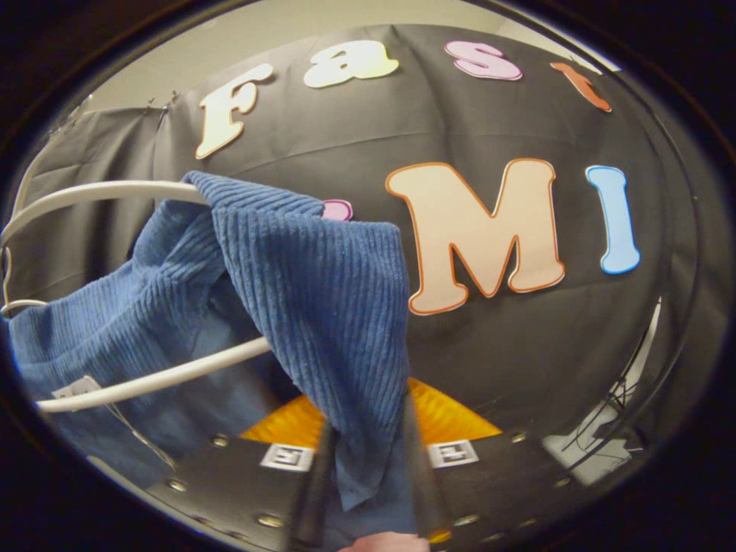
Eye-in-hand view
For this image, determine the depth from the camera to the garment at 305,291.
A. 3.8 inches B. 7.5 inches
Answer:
A
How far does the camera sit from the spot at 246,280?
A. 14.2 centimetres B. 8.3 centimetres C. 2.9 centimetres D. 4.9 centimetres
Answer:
B
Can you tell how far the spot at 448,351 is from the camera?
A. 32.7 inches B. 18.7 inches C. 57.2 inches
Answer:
B
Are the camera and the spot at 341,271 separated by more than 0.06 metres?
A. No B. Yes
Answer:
B
